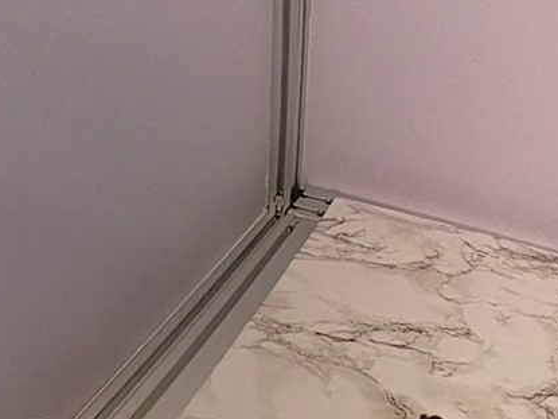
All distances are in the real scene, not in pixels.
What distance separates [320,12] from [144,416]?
0.422 m

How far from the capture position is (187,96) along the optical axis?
34.4 centimetres

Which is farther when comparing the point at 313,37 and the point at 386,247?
the point at 313,37

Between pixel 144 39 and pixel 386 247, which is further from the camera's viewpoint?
pixel 386 247

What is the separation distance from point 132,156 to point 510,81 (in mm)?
369

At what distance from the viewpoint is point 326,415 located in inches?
10.49

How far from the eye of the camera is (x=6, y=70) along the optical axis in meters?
0.186

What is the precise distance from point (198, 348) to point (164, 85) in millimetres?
192

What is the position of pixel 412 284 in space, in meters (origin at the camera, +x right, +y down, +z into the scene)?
(0.117, 0.065, 0.383)

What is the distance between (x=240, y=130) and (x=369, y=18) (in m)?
0.182

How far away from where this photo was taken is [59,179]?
239 mm

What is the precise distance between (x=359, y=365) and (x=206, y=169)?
0.210 meters

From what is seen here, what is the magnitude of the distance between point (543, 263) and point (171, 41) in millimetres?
406

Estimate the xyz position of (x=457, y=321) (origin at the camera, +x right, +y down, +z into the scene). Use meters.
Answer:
(0.146, 0.089, 0.344)

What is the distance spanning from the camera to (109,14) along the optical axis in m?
0.242

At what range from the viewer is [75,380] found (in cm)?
28.1

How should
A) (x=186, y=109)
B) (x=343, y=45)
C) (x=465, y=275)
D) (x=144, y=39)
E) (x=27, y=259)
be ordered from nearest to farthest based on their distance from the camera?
(x=27, y=259), (x=144, y=39), (x=186, y=109), (x=465, y=275), (x=343, y=45)

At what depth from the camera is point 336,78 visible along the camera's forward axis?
1.605 ft

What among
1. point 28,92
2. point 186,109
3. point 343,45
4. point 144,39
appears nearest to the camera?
point 28,92

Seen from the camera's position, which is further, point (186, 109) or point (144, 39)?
point (186, 109)

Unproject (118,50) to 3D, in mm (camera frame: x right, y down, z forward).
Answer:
(-98, -99, 259)

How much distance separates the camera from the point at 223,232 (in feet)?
1.487

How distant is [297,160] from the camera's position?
1.802 feet
